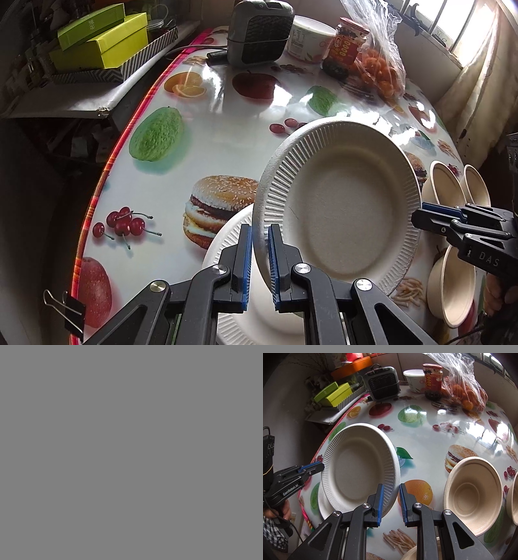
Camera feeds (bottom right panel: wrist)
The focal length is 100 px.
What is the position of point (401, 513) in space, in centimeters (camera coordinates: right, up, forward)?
(2.1, -9.6, 16.1)

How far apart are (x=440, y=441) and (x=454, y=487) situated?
0.110 metres

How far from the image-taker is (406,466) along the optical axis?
0.198 meters

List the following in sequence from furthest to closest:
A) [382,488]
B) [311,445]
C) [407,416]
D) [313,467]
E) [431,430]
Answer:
1. [311,445]
2. [407,416]
3. [431,430]
4. [313,467]
5. [382,488]

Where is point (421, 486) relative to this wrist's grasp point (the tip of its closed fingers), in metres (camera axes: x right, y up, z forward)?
(0.057, -0.012, 0.044)

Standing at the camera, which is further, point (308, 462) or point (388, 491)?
point (308, 462)

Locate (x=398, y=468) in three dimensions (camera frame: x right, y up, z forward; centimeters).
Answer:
(1.1, -1.0, 12.5)

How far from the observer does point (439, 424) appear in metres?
0.224

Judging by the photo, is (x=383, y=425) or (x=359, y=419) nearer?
(x=383, y=425)

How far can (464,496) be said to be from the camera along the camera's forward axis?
13.7 centimetres

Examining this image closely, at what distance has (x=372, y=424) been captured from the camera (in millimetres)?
283

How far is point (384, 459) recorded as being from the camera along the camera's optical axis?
13.7cm

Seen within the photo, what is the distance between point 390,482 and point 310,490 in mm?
307

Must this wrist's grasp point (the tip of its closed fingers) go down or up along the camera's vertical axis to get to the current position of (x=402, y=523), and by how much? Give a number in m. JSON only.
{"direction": "down", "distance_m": 0.077}

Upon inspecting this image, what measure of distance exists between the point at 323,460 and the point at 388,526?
0.190 metres

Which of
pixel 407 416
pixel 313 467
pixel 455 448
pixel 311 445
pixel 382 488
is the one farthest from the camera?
pixel 311 445

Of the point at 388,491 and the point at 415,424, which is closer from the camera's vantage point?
the point at 388,491

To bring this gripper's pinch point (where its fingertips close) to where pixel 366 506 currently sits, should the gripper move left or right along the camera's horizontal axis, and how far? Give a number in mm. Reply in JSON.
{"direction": "left", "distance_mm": 22}

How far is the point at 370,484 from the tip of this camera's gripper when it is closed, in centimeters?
3.7

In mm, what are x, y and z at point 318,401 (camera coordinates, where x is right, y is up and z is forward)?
(-392, 331, 353)

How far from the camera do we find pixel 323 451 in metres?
0.298

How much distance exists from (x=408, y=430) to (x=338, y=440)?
6.61 inches

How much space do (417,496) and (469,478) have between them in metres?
0.108

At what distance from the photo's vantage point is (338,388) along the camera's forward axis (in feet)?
1.218

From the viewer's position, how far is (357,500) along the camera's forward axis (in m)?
0.152

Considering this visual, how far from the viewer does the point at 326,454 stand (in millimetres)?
176

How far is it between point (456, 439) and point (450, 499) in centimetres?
14.1
